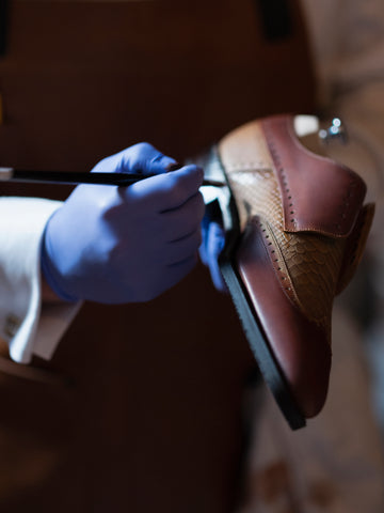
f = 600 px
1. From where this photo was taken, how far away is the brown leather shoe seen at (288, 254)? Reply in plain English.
In this image, the depth of the brown leather shoe seen at (288, 254) is roughly 50 centimetres.
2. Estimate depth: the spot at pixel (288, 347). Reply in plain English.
Measured from the camera, the spot at pixel (288, 347) is 47 centimetres away.
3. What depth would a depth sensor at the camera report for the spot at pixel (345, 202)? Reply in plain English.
The camera sees the spot at pixel (345, 202) at a depth of 51 centimetres.
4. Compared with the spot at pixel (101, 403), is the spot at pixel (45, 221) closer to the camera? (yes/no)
yes
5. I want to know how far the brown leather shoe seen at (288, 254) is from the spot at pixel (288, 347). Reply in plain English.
Measured point to point, the brown leather shoe seen at (288, 254) and the spot at pixel (288, 347) are 8 centimetres apart.
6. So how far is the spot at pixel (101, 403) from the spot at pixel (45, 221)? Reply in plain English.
As the crow flies, the spot at pixel (101, 403) to the spot at pixel (45, 221) is 21 centimetres.
